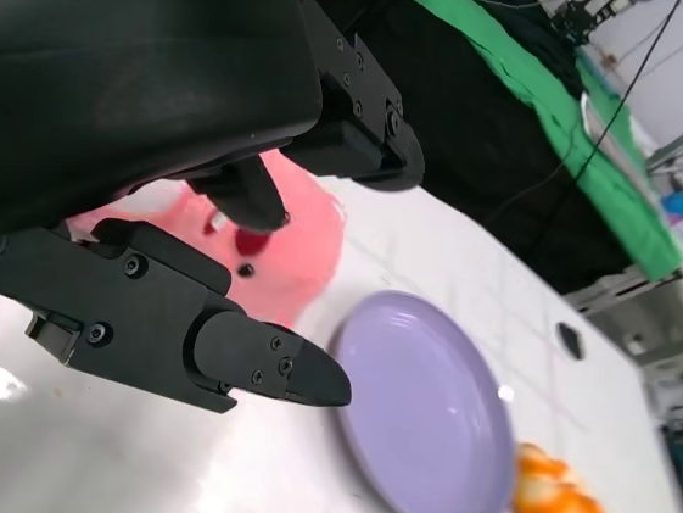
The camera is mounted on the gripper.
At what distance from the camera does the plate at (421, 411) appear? About 16.4 in.
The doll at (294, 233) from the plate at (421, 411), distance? Close to 8.7 in.
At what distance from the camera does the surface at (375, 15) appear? 31.7 in, roughly.
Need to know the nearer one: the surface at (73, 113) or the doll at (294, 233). The surface at (73, 113) is nearer.
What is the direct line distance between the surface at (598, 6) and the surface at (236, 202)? roughly 52.9 in
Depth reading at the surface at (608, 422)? The depth is 25.2 in.
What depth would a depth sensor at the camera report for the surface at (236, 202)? It's about 5.3 in away.
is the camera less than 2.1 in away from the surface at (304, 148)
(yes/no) No.
